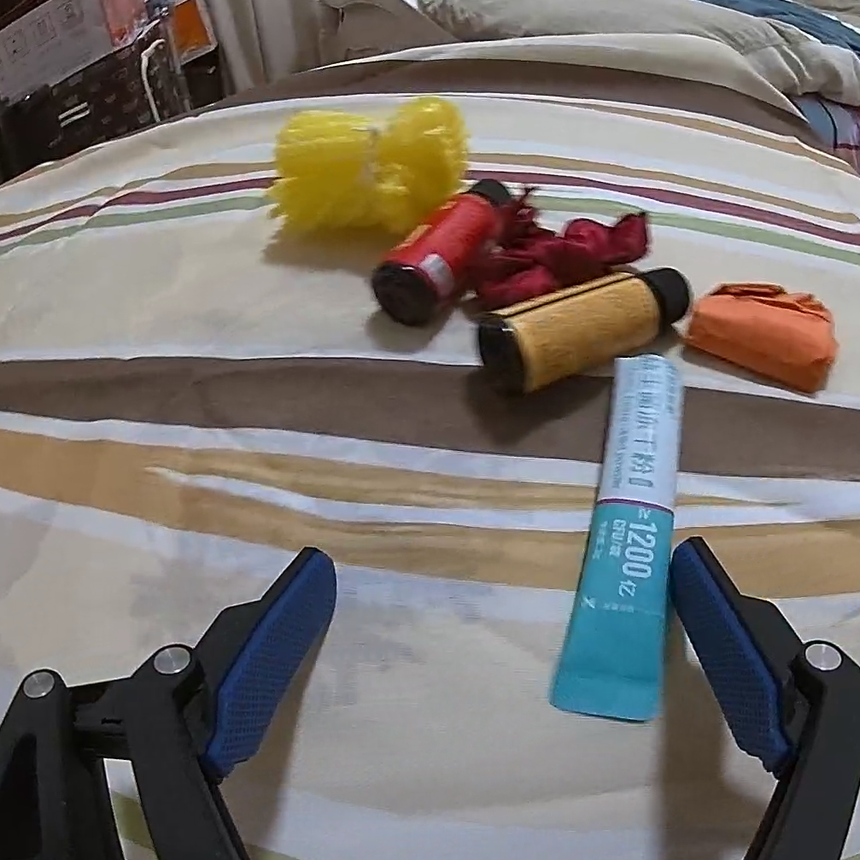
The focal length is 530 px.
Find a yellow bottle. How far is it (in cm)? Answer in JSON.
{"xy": [580, 329], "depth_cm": 13.8}
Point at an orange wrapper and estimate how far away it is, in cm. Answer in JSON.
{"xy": [763, 333], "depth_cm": 15.2}
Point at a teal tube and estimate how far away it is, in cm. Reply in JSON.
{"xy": [628, 525], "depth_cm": 12.0}
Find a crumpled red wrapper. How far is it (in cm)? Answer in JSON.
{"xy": [563, 248], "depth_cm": 16.4}
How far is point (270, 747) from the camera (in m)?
0.091
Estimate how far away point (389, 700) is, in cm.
10.0
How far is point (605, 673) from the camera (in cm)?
10.3
